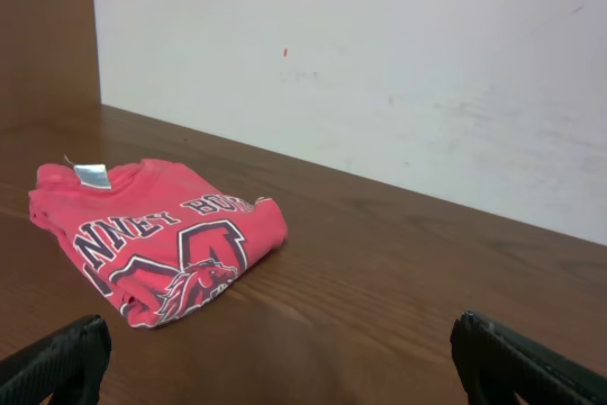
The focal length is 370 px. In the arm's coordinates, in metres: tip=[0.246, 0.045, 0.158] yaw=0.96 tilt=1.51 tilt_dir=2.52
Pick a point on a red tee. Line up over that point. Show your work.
Red tee: at (163, 243)
Going straight down, the gripper lands: below the picture
Gap right in the picture ≈ -0.083 m
Gap up in the picture ≈ 0.206 m
Picture right, in the arm's axes = (cos(yaw), sin(yaw)) = (cos(0.96), sin(0.96)) = (0.574, 0.819)
Picture up, in the arm's axes = (-sin(yaw), cos(yaw)) = (-0.819, 0.574)
Move = gap right * picture right + gap up * picture up = -0.083 * (0.574, 0.819) + 0.206 * (-0.819, 0.574) = (-0.216, 0.050) m
Goal = tip + move = (0.246, 0.045) + (-0.216, 0.050) = (0.030, 0.095) m
Distance to move = sqrt((-0.216)^2 + 0.050^2) = 0.222 m
Lined up before moving (within 0.02 m)? 0.222 >= 0.02, so no
